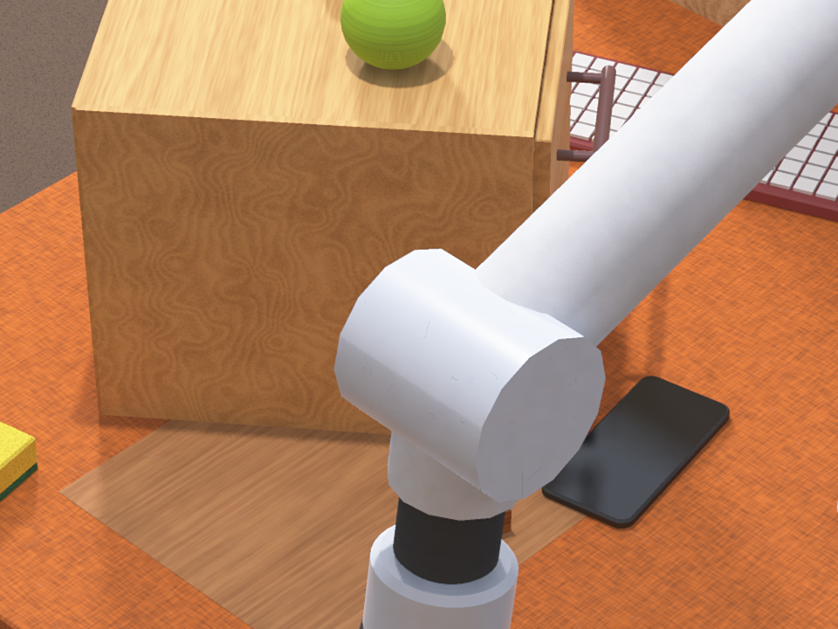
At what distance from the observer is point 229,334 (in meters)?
2.20

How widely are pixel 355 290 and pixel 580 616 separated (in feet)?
0.91

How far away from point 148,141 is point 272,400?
0.774 ft

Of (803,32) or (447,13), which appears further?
(447,13)

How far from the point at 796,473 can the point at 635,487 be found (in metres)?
0.12

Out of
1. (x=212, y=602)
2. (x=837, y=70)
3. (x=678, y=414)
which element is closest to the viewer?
(x=837, y=70)

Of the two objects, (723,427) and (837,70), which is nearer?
(837,70)

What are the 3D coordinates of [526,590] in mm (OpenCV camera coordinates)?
(74, 189, 2116)

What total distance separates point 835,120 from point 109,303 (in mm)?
666

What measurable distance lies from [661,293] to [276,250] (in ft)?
1.19

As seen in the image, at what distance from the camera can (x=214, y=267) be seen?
216.6 cm

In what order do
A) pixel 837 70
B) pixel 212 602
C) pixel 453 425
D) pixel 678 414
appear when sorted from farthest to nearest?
pixel 678 414 > pixel 212 602 > pixel 837 70 > pixel 453 425

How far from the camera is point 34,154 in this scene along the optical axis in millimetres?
3717

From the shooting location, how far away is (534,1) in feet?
7.22

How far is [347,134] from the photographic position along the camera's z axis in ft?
6.83

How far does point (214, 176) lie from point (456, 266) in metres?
0.47

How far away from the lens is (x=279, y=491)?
7.204 ft

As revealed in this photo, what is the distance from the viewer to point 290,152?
2.10 metres

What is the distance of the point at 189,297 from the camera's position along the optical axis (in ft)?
7.17

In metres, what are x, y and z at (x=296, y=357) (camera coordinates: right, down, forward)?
(-0.088, 0.031, 2.209)

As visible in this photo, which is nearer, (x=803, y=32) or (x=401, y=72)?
(x=803, y=32)

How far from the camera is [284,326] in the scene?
7.191 feet

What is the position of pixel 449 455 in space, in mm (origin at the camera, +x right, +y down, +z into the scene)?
(16, 75, 1637)
